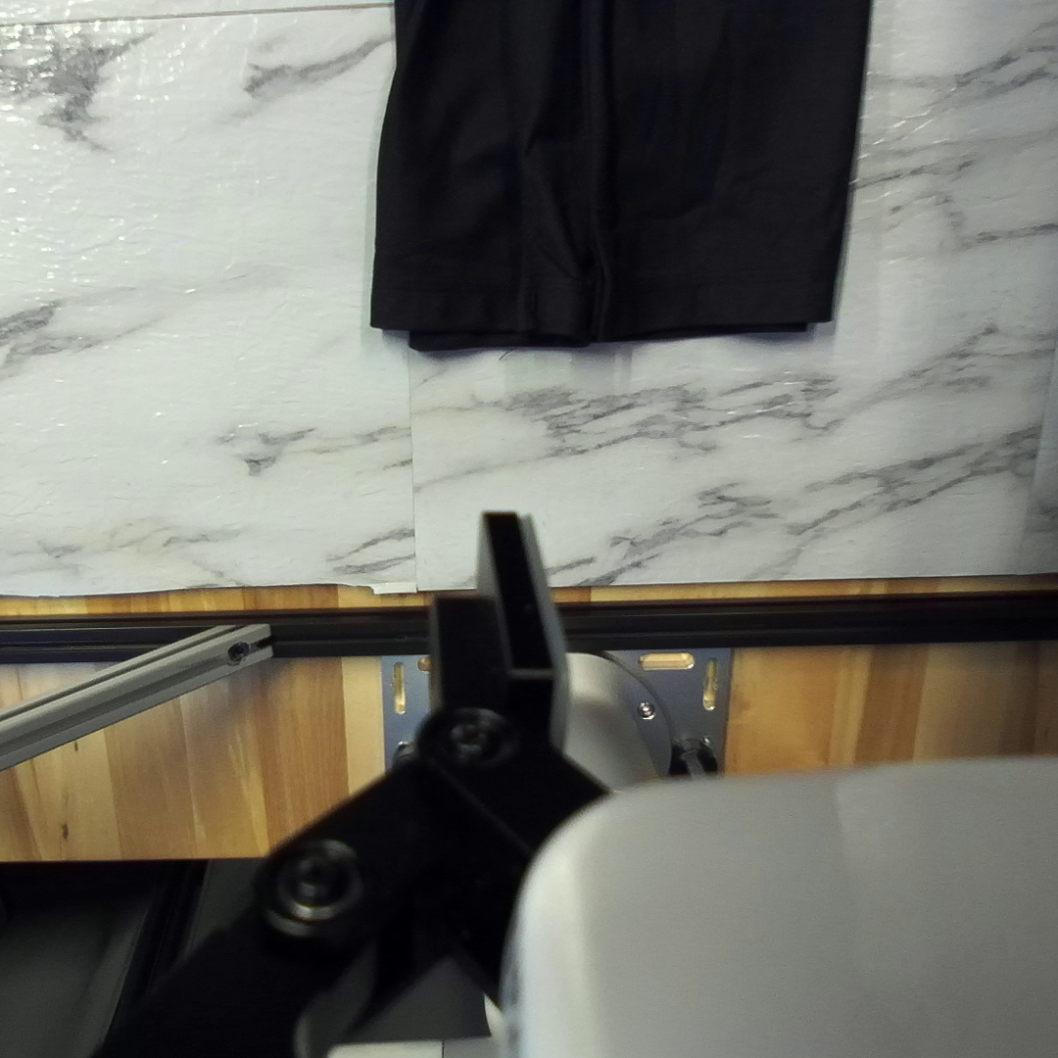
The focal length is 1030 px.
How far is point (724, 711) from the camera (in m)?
0.562
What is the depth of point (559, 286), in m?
0.466
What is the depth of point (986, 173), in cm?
46.5
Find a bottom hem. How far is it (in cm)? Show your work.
Position in the image: (609, 324)
Edges: (371, 319), (832, 310)
Apparent span = √((832 - 371)² + (319 - 310)²) = 461 px
Physical span ≈ 21.0 cm
Distance from the camera = focal length × physical span / apparent span = 1030 × 21.0 / 461 = 46.9 cm
